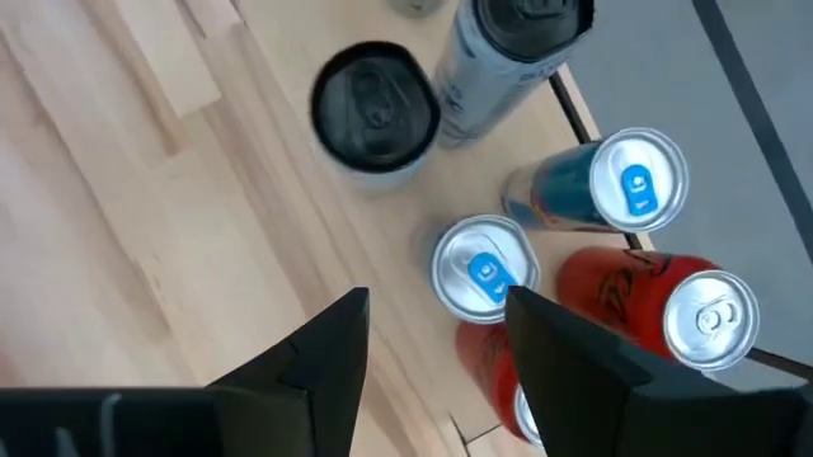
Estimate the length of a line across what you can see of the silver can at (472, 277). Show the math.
Physical size ~ 5.1 cm
Edge pixels: (445, 303), (521, 230)
Apparent size = sqrt((521 - 445)**2 + (303 - 230)**2) = 105 px
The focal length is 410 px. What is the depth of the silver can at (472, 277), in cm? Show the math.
Depth = focal length * physical size / apparent size = 410 * 5.1 / 105 = 19.9 cm
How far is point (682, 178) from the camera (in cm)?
20.6
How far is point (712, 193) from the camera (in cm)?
127.1
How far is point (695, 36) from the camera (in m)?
1.26
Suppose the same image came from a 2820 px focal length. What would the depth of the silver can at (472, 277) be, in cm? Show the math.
Depth = focal length * physical size / apparent size = 2820 * 5.1 / 105 = 137.0 cm
